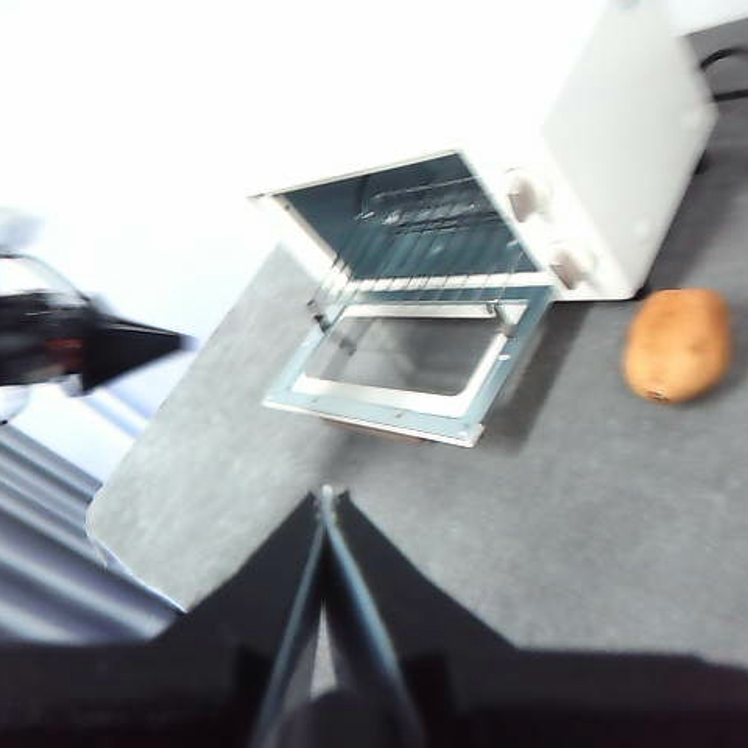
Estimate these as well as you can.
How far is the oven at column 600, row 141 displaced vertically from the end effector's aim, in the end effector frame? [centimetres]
4.4 centimetres up

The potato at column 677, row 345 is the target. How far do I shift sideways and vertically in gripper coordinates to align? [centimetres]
22.6 centimetres right; 7.8 centimetres down

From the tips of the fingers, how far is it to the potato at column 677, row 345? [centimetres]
40.0 centimetres

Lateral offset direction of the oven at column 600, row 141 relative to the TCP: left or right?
Right

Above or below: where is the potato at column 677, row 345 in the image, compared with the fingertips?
Above

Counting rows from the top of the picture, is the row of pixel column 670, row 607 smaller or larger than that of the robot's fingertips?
Larger

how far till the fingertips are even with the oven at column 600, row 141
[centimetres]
40.1 centimetres

